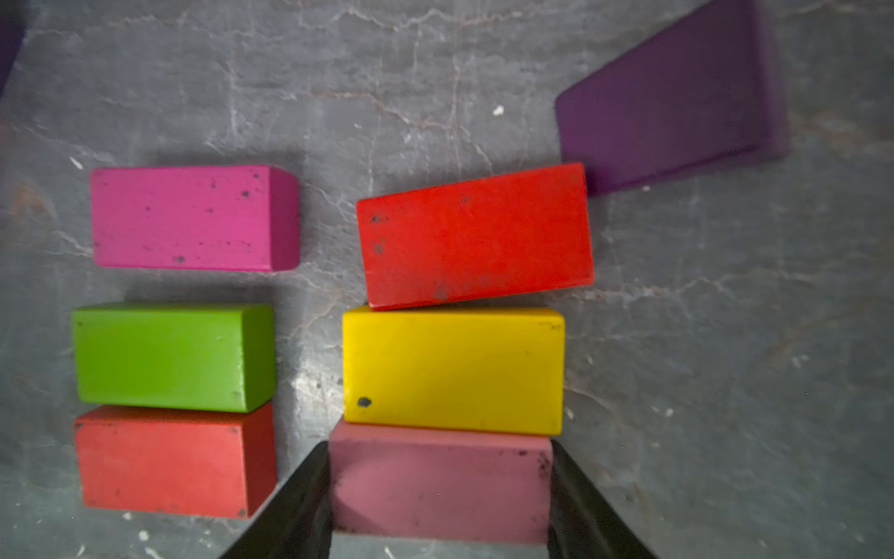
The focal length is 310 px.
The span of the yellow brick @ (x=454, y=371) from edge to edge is 3.1 centimetres.
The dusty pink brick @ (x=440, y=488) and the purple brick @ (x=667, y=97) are 10.4 centimetres apart.
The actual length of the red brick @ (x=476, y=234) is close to 6.0 centimetres.
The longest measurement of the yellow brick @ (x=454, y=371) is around 6.0 centimetres.
